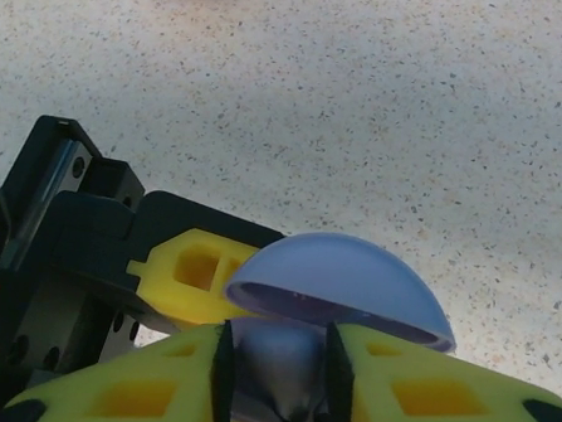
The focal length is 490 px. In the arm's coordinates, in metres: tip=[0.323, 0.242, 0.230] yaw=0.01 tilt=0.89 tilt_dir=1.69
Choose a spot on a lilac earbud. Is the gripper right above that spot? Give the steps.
Lilac earbud: pixel (291, 384)
Where the gripper would land: (281, 350)
Gap right in the picture: about 0.002 m
Gap up in the picture: about -0.006 m
Picture right, in the arm's axes = (cos(yaw), sin(yaw)) = (cos(0.01), sin(0.01)) = (1.000, 0.010)
Picture up, in the arm's axes = (-sin(yaw), cos(yaw)) = (-0.010, 1.000)
Move = gap right * picture right + gap up * picture up = 0.002 * (1.000, 0.010) + (-0.006) * (-0.010, 1.000) = (0.002, -0.006) m
Goal = tip + move = (0.323, 0.242) + (0.002, -0.006) = (0.325, 0.236) m
Distance to move = sqrt(0.002^2 + (-0.006)^2) = 0.006 m
Lined up (within 0.02 m)? 0.006 < 0.02, so yes
